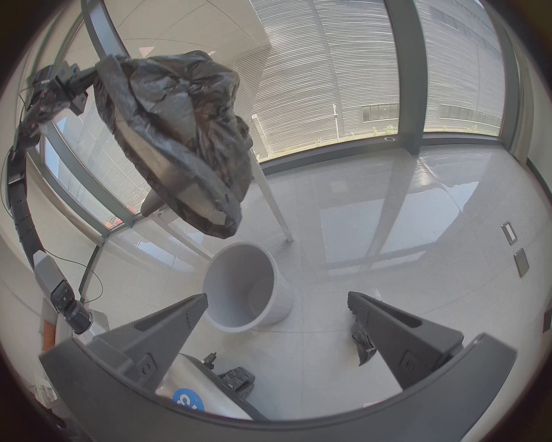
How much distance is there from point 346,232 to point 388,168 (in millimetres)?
492

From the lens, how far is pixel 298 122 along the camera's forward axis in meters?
0.78

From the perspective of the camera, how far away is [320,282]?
493 mm

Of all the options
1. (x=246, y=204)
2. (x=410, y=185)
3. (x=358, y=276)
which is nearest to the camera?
(x=358, y=276)

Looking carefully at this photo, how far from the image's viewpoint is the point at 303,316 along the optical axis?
1.447 feet

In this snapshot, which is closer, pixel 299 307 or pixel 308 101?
pixel 299 307

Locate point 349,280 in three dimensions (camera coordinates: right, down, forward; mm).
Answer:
(255, 203, 458)

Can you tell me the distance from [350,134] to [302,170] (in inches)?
15.63

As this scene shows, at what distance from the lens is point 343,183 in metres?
0.73

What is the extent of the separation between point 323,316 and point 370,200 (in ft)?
1.72

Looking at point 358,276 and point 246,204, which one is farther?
point 246,204

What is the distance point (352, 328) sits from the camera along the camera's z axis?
33.1cm

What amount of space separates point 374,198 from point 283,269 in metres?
0.52

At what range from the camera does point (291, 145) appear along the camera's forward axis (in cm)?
90.3

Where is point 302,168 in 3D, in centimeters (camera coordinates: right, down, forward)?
(17.2, -34.0, 92.0)

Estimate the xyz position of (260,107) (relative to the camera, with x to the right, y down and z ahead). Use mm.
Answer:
(-86, -644, 717)

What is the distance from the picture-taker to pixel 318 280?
1.634 feet

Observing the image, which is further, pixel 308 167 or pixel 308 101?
pixel 308 167

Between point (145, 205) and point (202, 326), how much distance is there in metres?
0.53

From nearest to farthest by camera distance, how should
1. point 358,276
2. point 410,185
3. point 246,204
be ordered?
1. point 358,276
2. point 410,185
3. point 246,204

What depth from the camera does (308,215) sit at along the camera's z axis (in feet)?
2.24

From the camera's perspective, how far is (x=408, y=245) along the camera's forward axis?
435 millimetres

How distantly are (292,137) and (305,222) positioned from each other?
0.56 meters
